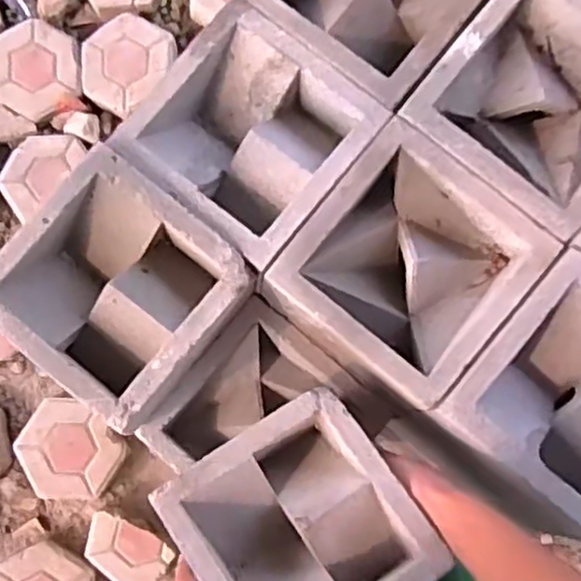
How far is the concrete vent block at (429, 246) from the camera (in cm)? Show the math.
Edges: (485, 182), (338, 362)
True size ≈ 23.3 cm
Size in pixels = √((485 − 338)² + (362 − 182)²) = 232 px
Focal length ≈ 680 px
Distance from the camera = focal length × true size ÷ size in pixels = 680 × 23.3 ÷ 232 = 68.3 cm
